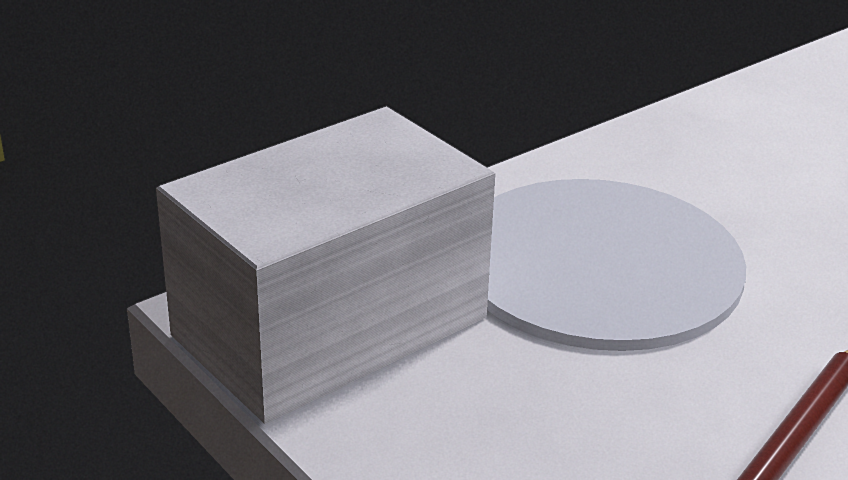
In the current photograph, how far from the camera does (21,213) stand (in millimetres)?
2016

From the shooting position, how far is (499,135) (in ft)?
7.401

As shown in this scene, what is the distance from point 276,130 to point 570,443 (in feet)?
6.319

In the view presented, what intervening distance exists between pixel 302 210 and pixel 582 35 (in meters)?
2.301

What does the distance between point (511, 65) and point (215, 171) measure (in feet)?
7.022

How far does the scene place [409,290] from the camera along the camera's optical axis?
0.379 metres

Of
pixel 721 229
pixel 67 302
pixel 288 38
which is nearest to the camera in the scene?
pixel 721 229

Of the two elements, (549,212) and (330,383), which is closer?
(330,383)

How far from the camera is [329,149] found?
388 millimetres

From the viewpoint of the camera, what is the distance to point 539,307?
0.408 meters

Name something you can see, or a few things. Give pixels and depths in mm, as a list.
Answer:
- coaster [610,265]: 428 mm

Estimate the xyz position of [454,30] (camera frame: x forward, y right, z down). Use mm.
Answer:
(2607, 59, -408)

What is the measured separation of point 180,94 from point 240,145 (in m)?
0.218

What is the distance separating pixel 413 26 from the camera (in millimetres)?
2618

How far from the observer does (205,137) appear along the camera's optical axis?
2.226 meters

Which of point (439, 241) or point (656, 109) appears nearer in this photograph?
point (439, 241)

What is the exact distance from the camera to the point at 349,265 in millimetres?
358

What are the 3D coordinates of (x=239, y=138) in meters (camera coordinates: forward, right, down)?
(2.226, -0.307, -0.169)
